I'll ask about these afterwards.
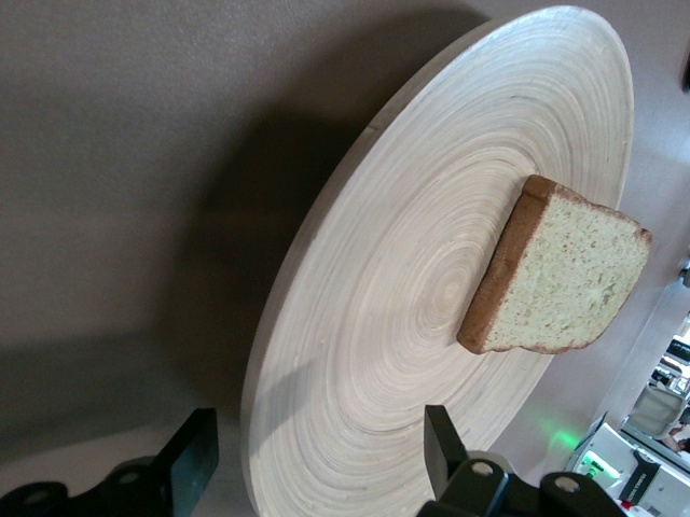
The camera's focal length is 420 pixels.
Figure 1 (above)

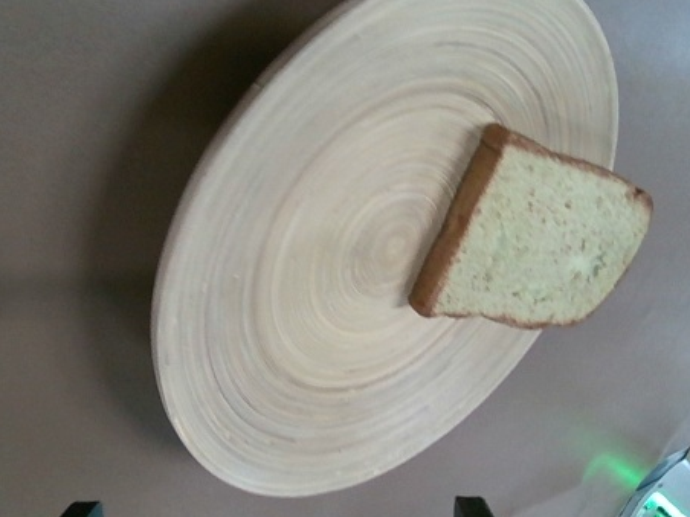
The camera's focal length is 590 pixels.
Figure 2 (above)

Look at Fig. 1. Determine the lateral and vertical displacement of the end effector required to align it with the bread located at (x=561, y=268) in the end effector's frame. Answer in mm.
Right: 149 mm and up: 49 mm.
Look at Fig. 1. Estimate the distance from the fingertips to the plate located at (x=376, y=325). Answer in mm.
61 mm.
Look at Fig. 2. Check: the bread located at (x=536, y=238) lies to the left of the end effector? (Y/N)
N.
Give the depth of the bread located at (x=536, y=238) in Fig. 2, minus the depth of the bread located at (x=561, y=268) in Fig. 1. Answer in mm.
80 mm.
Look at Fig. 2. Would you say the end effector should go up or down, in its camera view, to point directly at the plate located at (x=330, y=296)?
Up.
